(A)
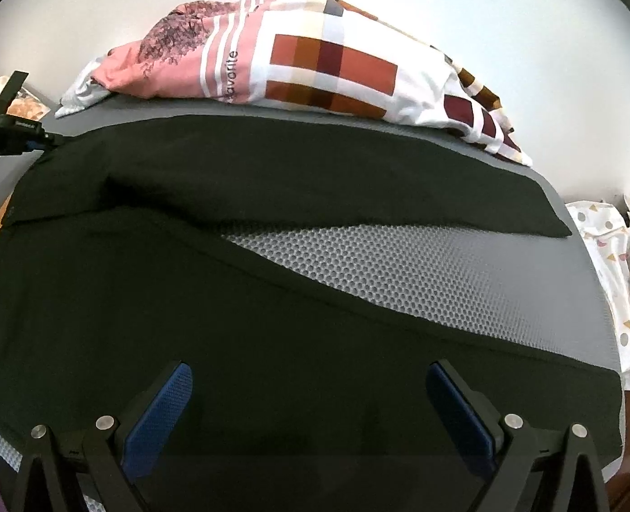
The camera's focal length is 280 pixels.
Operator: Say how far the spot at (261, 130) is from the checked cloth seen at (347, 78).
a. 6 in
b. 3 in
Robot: a
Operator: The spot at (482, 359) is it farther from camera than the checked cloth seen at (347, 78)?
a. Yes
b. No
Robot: b
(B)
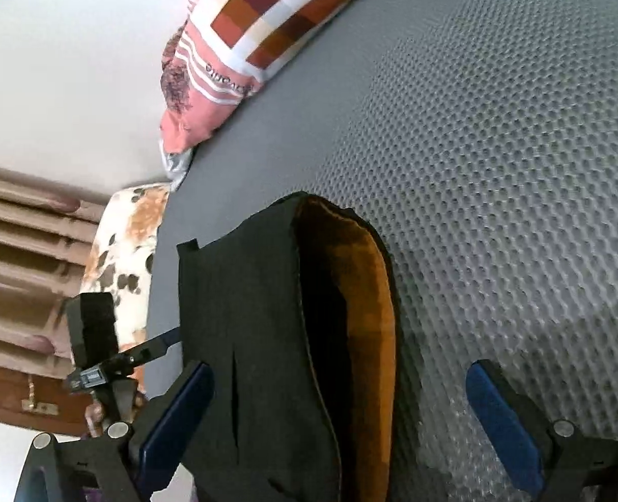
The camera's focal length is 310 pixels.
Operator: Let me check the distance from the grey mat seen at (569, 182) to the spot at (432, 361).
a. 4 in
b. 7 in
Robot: a
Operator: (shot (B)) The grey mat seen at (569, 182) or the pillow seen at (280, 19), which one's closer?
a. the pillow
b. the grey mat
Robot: b
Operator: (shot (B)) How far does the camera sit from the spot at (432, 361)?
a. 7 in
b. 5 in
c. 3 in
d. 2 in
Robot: b
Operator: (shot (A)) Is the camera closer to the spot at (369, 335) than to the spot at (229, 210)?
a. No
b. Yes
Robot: b
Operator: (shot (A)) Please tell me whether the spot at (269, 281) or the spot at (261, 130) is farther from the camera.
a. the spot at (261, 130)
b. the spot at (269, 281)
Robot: a
